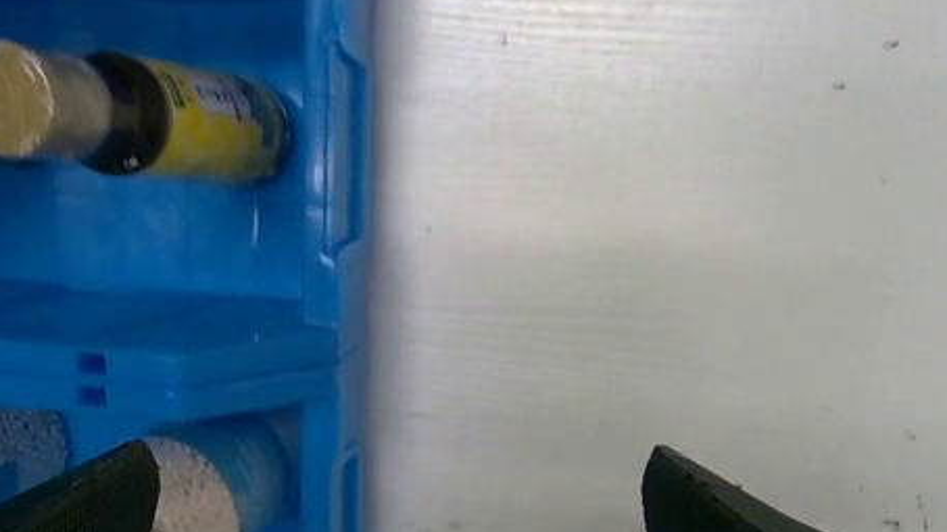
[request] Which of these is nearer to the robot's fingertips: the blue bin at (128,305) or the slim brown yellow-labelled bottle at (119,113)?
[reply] The slim brown yellow-labelled bottle.
